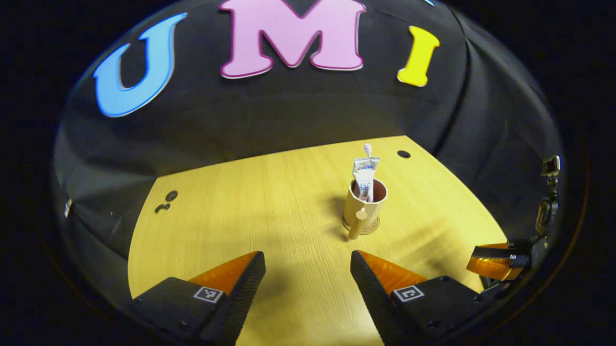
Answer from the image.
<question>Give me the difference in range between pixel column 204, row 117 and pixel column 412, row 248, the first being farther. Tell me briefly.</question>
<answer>By about 0.092 metres.</answer>
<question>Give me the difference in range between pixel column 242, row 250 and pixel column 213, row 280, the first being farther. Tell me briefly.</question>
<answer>By about 0.234 metres.</answer>
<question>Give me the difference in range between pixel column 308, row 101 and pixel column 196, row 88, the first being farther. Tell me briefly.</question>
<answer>By about 0.127 metres.</answer>
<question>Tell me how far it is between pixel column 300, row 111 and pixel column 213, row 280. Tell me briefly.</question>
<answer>Around 0.475 metres, point to point.</answer>
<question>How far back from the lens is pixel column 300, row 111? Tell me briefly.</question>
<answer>About 0.460 metres from the camera.</answer>
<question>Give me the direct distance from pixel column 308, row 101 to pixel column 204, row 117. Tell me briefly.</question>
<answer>Straight line: 0.291 metres.</answer>
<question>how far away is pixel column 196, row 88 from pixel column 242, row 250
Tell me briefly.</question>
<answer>I'd say 0.449 metres.</answer>
